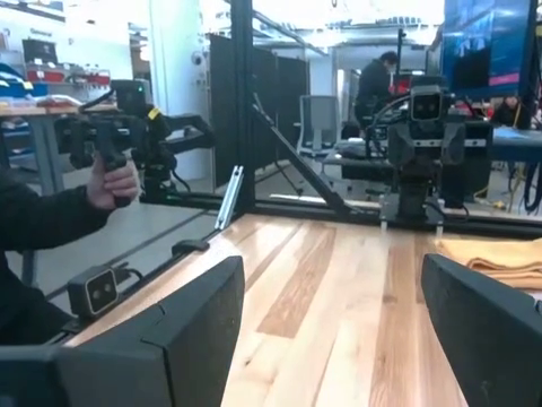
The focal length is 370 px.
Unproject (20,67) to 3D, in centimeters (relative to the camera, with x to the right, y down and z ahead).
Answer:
(-258.6, -141.3, 399.1)

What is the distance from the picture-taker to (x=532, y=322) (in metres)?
0.061

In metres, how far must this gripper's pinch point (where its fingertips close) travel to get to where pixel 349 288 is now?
0.418

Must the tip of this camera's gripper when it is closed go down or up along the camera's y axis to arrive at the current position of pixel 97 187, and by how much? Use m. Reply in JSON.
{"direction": "up", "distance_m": 0.048}

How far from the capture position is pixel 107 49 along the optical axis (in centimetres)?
444.8

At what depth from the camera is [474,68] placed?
3.571 ft

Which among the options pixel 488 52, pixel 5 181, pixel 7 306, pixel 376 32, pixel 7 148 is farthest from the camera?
pixel 376 32

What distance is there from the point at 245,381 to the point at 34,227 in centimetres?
53.2

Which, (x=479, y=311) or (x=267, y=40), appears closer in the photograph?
(x=479, y=311)

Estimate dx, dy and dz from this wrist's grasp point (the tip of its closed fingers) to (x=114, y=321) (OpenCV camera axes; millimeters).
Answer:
(-201, 119, 334)

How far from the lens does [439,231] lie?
2.259 feet

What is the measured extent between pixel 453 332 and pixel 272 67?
3996 mm

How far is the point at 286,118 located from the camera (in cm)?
386.1

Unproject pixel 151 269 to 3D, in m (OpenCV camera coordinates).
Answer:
(-0.185, 0.103, 0.587)

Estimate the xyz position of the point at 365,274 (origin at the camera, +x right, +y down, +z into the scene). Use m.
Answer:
(0.143, 0.106, 0.543)

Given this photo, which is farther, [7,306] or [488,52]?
[488,52]

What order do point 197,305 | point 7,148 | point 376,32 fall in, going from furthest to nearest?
point 376,32, point 7,148, point 197,305

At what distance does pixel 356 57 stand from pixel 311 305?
4677mm

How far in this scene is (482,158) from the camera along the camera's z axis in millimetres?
527

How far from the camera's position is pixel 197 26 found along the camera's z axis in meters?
3.930

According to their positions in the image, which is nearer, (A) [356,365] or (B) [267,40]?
(A) [356,365]

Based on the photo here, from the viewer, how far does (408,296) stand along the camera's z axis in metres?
0.479

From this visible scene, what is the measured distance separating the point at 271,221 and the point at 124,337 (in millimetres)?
730

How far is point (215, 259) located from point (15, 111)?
276.5cm

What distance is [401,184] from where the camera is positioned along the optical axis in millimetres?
716

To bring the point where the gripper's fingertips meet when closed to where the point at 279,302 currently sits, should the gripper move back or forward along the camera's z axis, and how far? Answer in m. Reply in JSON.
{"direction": "forward", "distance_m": 0.369}

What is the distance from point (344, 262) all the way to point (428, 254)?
0.495 meters
